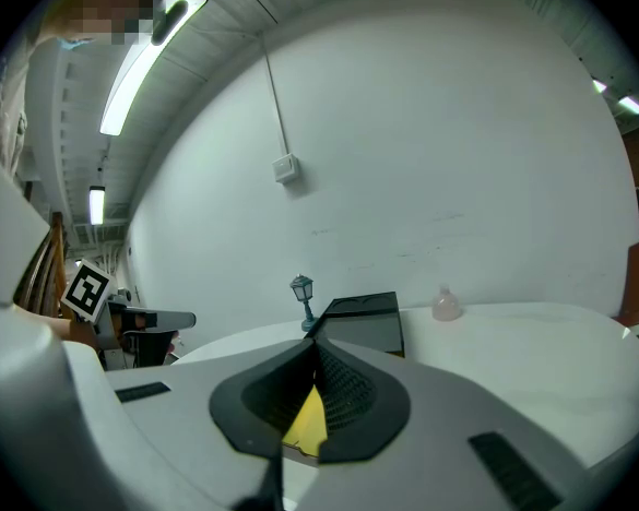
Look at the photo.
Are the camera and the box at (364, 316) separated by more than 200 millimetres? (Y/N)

Y

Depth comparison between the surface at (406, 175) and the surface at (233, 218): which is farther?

The surface at (233, 218)

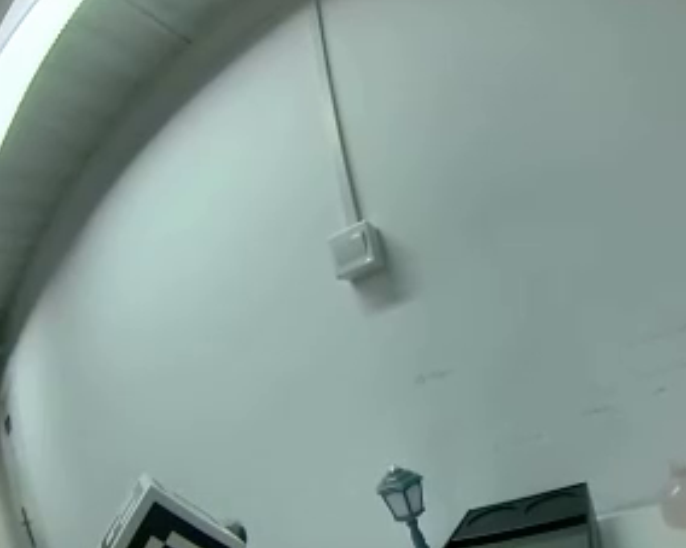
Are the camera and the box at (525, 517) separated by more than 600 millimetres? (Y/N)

N

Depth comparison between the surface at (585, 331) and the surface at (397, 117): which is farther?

The surface at (397, 117)

